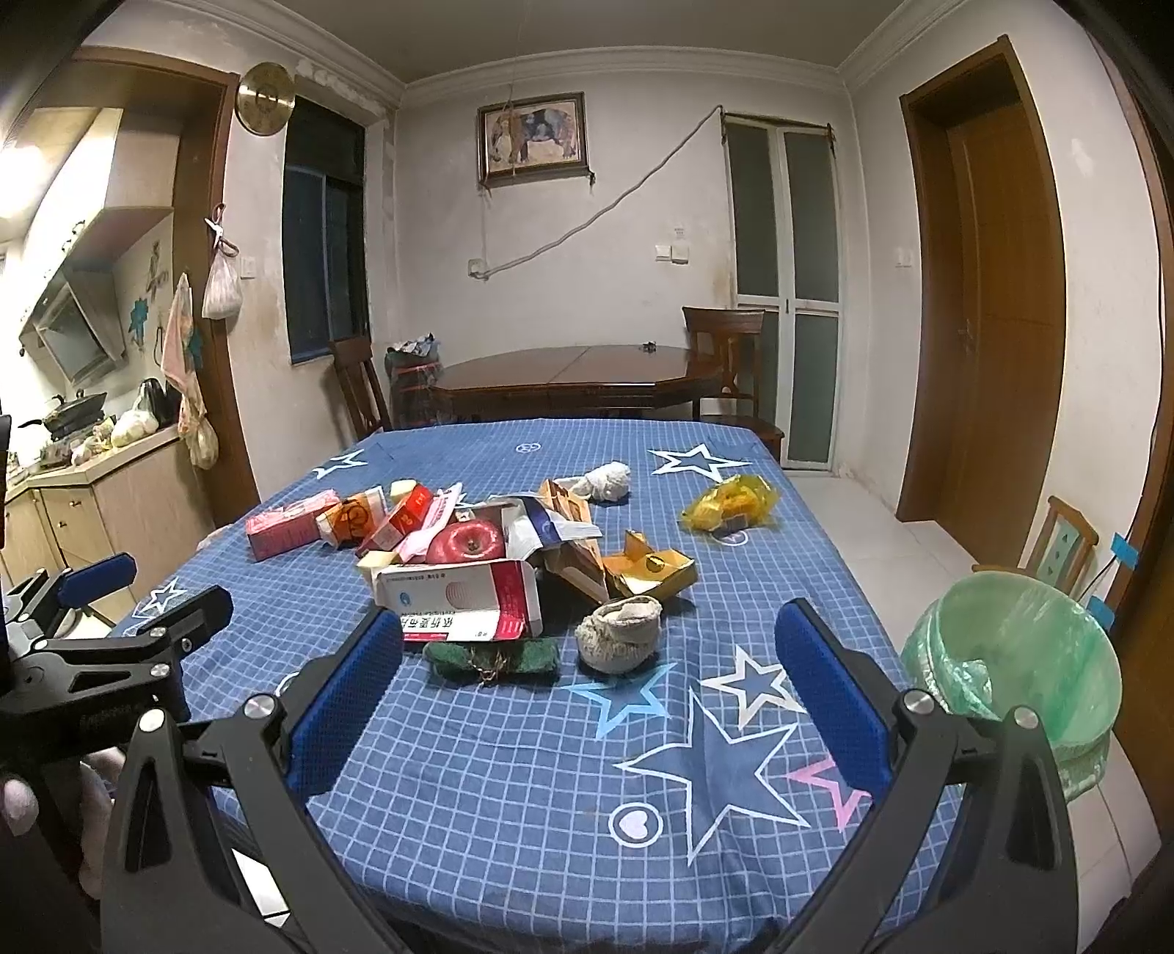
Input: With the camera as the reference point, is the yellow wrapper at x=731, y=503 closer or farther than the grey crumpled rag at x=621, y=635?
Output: Farther
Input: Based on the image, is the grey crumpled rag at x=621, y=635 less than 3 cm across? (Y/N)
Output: N
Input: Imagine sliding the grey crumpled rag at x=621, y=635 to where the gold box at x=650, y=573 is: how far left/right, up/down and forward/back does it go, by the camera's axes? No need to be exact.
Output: Right by 3 cm, up by 3 cm and forward by 6 cm
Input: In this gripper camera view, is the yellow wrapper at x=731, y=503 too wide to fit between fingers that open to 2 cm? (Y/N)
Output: Y
